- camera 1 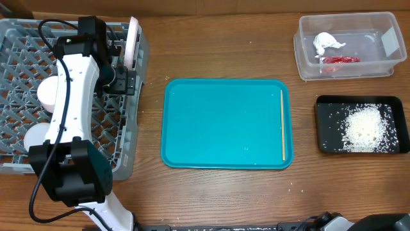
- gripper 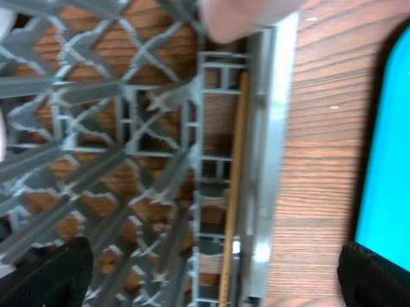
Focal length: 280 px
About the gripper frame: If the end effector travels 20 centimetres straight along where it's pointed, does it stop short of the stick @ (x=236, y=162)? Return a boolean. false
